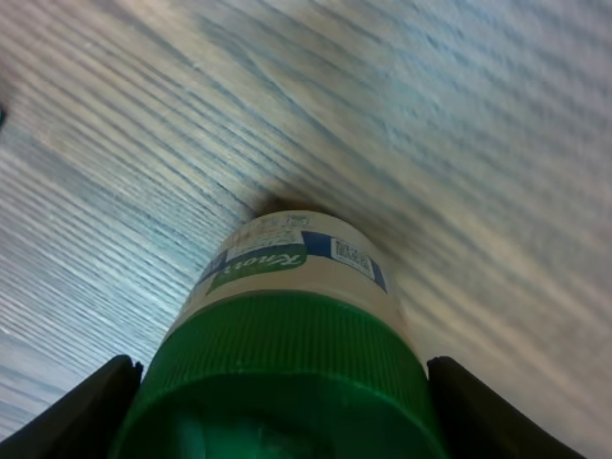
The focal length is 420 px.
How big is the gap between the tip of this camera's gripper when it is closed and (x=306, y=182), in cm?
7.9

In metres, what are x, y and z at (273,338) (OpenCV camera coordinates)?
(-0.006, 0.019, 0.071)

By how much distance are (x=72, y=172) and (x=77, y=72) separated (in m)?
0.038

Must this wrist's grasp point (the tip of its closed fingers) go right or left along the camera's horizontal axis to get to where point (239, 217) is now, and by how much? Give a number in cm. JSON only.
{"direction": "left", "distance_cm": 2.3}

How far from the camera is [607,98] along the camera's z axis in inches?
5.53

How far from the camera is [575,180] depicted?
149 mm

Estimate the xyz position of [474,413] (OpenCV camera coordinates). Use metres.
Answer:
(0.030, 0.032, 0.073)

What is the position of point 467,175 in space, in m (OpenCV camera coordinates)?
(0.058, -0.020, 0.151)

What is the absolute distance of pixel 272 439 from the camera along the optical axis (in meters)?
0.072

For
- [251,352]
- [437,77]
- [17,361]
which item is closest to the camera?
[251,352]

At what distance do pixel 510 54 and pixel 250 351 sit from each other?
12.9cm

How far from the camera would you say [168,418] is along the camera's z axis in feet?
0.227

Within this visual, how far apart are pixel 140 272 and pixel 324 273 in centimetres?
10.7

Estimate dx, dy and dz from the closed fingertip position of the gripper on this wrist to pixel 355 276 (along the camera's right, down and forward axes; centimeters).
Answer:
(1.5, -2.3, 0.5)

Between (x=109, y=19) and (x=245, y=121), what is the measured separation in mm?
58

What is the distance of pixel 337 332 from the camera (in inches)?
2.97

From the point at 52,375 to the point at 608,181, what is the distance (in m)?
0.246

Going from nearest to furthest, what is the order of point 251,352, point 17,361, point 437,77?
point 251,352 < point 437,77 < point 17,361

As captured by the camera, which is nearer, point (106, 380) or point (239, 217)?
point (106, 380)

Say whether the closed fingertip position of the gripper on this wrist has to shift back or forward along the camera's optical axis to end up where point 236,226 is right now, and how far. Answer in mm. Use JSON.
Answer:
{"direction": "forward", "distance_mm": 67}

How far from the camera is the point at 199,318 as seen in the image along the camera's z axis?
8.2cm

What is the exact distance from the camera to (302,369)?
66 millimetres

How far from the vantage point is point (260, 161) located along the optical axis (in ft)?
0.502

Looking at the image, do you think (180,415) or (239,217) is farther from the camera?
(239,217)

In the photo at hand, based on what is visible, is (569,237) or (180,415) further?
(569,237)

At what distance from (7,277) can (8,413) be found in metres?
0.077

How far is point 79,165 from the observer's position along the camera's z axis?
6.17 inches
